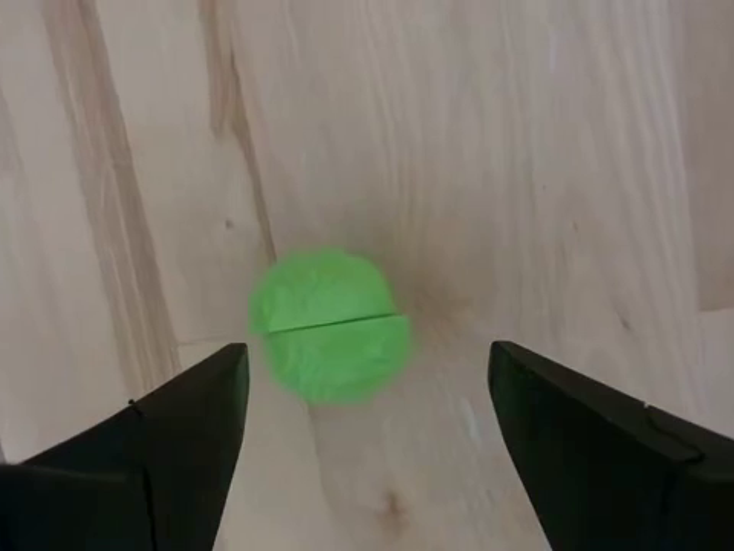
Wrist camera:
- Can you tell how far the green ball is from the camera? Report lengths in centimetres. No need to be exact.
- 15 centimetres.
